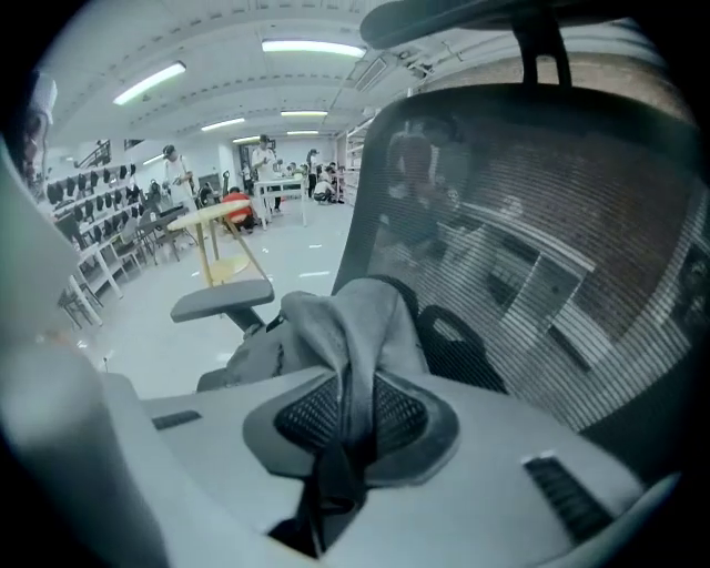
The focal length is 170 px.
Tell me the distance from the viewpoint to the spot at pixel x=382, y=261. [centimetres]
25.1
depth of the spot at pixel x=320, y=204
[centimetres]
419.1
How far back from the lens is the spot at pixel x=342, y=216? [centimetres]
324.7
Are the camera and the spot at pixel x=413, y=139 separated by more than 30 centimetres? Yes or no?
No
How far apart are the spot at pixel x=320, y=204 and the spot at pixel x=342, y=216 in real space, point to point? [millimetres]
1380
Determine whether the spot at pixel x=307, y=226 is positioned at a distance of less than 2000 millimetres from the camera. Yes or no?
No
